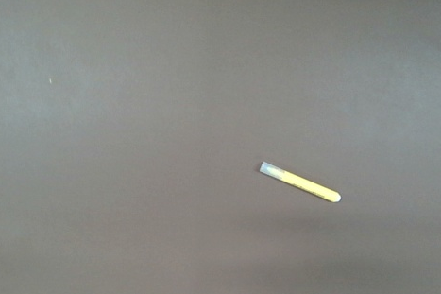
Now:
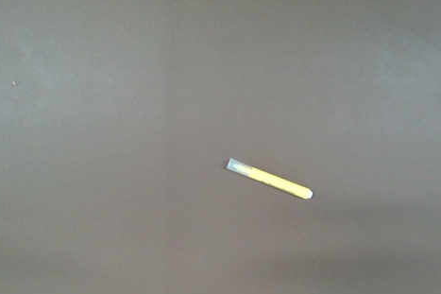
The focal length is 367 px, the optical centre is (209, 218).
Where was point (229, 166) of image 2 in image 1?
[262, 169]
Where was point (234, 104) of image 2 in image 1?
[269, 109]
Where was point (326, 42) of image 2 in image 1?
[358, 52]
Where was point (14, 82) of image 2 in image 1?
[51, 80]
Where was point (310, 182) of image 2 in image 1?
[339, 186]
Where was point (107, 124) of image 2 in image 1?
[143, 125]
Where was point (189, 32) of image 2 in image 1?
[228, 38]
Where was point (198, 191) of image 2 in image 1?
[231, 193]
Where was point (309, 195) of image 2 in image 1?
[337, 198]
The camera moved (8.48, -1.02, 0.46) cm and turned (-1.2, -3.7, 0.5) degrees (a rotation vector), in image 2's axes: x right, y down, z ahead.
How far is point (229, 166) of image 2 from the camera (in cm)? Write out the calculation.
Same point in image 1: (262, 169)
Lens distortion: small
Corrected for the turn = (262, 169) rotated by (1.2, 3.7, -0.5) degrees = (286, 160)
Parallax in x = 286 - 229 = 57 px
Pixels from centre = 286 - 209 = 77 px
Depth = (focal length * move right - pixels from centre * move ahead) / parallax = (367 * 8.48 - 77 * 0.46) / 57 = (3112.16 - 35.42) / 57 = 3076.74 / 57 = 54.0 cm
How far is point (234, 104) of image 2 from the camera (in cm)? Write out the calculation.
Same point in image 1: (269, 109)
Lens distortion: small
Corrected for the turn = (269, 109) rotated by (1.2, 3.7, -0.5) degrees = (293, 98)
Parallax in x = 293 - 234 = 59 px
Pixels from centre = 293 - 209 = 84 px
Depth = (focal length * move right - pixels from centre * move ahead) / parallax = (367 * 8.48 - 84 * 0.46) / 59 = (3112.16 - 38.64) / 59 = 3073.52 / 59 = 52.1 cm
